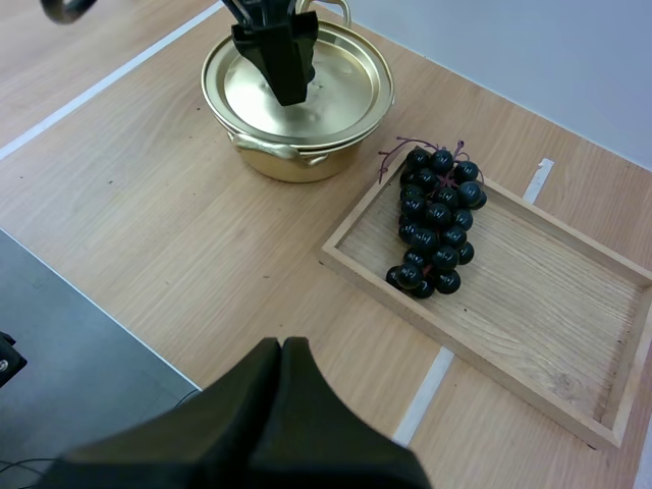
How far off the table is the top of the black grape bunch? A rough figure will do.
It reaches 62 mm.
